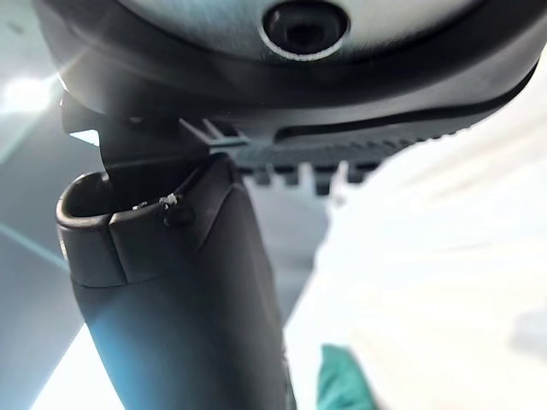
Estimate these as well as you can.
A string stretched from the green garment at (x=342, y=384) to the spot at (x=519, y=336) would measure 20.0 centimeters.
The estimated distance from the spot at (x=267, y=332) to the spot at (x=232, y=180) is 4.5 centimeters.
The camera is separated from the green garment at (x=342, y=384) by 30.1 centimeters.
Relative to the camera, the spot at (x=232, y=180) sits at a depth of 6.7 centimeters.
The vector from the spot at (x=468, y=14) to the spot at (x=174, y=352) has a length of 8.8 centimeters.
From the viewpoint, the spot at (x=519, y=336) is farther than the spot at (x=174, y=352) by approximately 10.6 centimeters.
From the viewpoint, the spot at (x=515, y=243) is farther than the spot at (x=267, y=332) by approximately 12.4 centimeters.
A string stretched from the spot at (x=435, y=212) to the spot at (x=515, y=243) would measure 10.8 centimeters.
